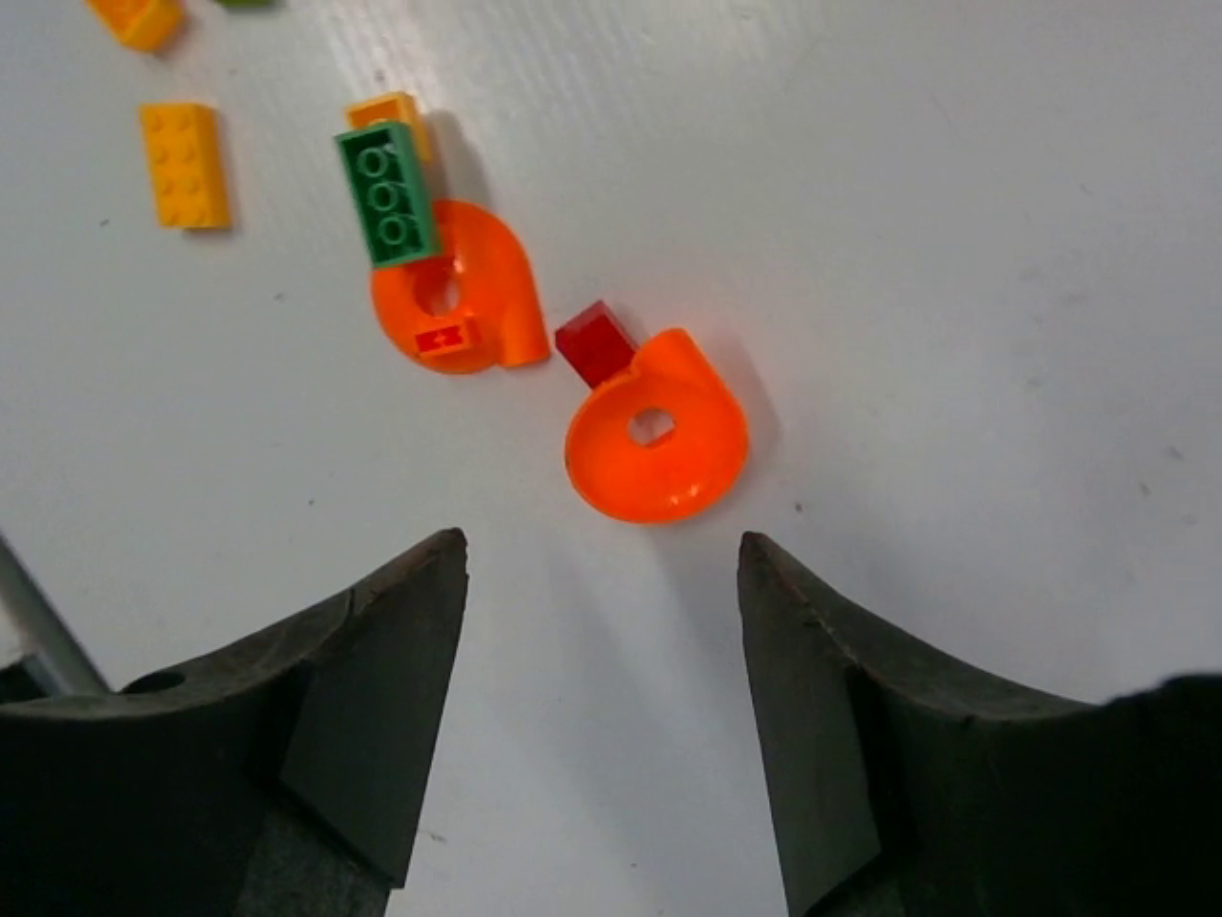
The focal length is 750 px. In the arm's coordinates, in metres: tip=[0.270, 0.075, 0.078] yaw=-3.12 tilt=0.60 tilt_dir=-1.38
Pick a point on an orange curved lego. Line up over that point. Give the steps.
Orange curved lego: at (493, 323)
Where the gripper would land: (632, 463)
Gap right in the image ~ -0.038 m
Gap up in the image ~ 0.037 m
Image right, in the arm's axes = (cos(yaw), sin(yaw)) = (cos(-3.12), sin(-3.12)) = (-1.000, -0.022)
Image up, in the arm's axes = (-sin(yaw), cos(yaw)) = (0.022, -1.000)
Move = gap right * image right + gap up * image up = -0.038 * (-1.000, -0.022) + 0.037 * (0.022, -1.000) = (0.039, -0.036) m
Goal = tip + move = (0.270, 0.075) + (0.039, -0.036) = (0.309, 0.039) m
Length of the move = sqrt(0.039**2 + (-0.036)**2) = 0.053 m
Lined up already (within 0.02 m)? 0.053 >= 0.02, so no
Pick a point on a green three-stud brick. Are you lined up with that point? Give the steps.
Green three-stud brick: at (379, 153)
Where the gripper would land: (632, 463)
Gap right in the image ~ -0.059 m
Gap up in the image ~ 0.078 m
Image right, in the arm's axes = (cos(yaw), sin(yaw)) = (cos(-3.12), sin(-3.12)) = (-1.000, -0.022)
Image up, in the arm's axes = (-sin(yaw), cos(yaw)) = (0.022, -1.000)
Move = gap right * image right + gap up * image up = -0.059 * (-1.000, -0.022) + 0.078 * (0.022, -1.000) = (0.061, -0.077) m
Goal = tip + move = (0.270, 0.075) + (0.061, -0.077) = (0.331, -0.002) m
Length of the move = sqrt(0.061**2 + (-0.077)**2) = 0.098 m
Lined up (within 0.02 m)? 0.098 >= 0.02, so no
